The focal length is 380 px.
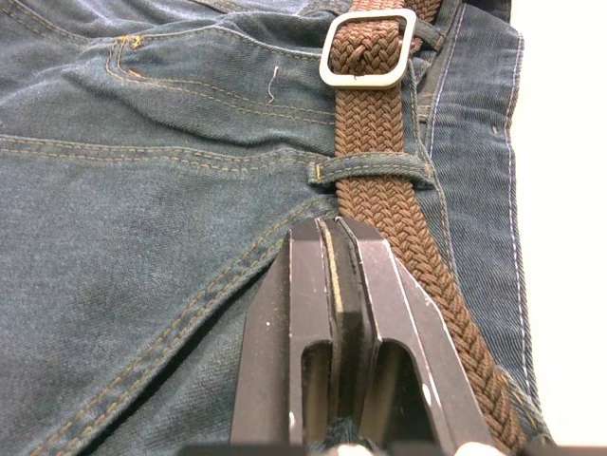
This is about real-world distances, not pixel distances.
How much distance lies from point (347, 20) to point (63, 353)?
0.13 m

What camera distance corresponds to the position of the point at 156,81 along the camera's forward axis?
145 millimetres

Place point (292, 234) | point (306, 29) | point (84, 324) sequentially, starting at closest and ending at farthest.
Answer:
1. point (292, 234)
2. point (84, 324)
3. point (306, 29)

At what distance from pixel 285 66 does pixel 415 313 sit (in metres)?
0.12

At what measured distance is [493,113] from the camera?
13.5 centimetres

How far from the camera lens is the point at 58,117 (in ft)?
0.47

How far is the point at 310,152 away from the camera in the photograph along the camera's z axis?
12.9 centimetres

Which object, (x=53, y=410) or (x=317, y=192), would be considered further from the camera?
(x=317, y=192)

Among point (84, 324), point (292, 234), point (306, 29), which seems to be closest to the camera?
point (292, 234)

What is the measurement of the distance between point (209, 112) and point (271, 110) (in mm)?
23

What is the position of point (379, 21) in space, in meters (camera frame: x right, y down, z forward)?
(0.027, -0.069, 0.126)

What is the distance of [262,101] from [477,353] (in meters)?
0.11

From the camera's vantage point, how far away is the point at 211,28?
14.7 centimetres

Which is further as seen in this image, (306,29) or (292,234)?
(306,29)

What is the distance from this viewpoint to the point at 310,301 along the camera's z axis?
0.06m

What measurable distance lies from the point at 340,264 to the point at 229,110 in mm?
90

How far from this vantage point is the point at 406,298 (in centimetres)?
6.3

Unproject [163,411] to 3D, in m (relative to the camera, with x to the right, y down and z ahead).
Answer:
(-0.032, 0.042, 0.085)

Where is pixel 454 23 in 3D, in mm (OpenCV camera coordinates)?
(68, -89, 164)

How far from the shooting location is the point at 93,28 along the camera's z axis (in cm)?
17.9

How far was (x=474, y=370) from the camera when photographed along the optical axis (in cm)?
7.6

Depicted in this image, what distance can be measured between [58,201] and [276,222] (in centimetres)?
7.3

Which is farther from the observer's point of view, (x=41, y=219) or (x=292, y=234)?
(x=41, y=219)
